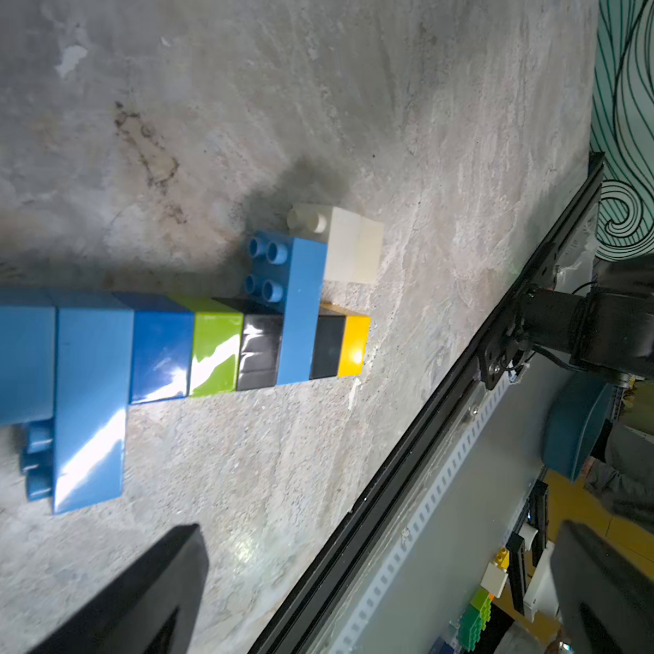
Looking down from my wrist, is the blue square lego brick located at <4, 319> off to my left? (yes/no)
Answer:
yes
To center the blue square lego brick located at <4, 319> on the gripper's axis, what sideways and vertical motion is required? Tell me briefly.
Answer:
You'd move 10.2 cm left and 4.6 cm up.
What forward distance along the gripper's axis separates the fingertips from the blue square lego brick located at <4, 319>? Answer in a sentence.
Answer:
The forward offset of the blue square lego brick located at <4, 319> from the gripper's fingertips along the tool axis is 2.8 cm.
